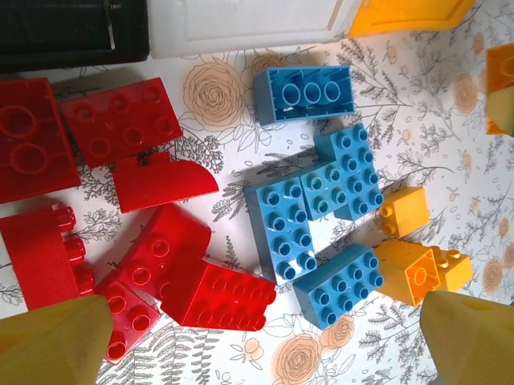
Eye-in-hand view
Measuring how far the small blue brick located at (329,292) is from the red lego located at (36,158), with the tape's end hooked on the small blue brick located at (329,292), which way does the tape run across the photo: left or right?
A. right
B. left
B
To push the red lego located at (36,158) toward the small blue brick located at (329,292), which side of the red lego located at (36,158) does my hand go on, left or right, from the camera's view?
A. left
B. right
A
